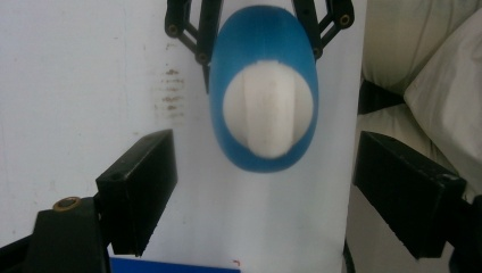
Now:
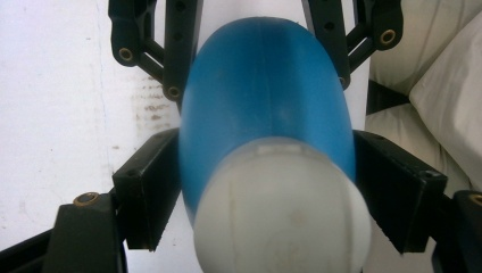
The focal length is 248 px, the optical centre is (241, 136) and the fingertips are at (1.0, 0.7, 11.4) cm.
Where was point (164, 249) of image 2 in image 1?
[174, 227]
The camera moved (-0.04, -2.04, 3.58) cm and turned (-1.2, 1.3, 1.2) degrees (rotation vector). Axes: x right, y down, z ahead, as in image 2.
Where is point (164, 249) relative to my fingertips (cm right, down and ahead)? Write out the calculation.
In image 1: (174, 227)
Lens distortion: small
Corrected for the turn = (174, 227) rotated by (1.2, -1.3, -1.2) degrees = (170, 223)
Shift in y = 223 - 249 = -26 px
Pixels from centre = 223 - 136 = 87 px
Depth = (focal length × move down - pixels from centre × move ahead) / shift = (248 × (-2.04) - 87 × 3.58) / (-26) = (-505.92 - 311.46) / (-26) = -817.38 / (-26) = 31.4 cm
Right of the camera ≈ -9.9 cm
Down from the camera ≈ 14.4 cm
From the fingertips = (right, down, depth) - fingertips = (-9.9, 14.4, 31.4) - (1.0, 0.7, 11.4) = (-10.9, 13.7, 20.0) cm
Between the fingers? no
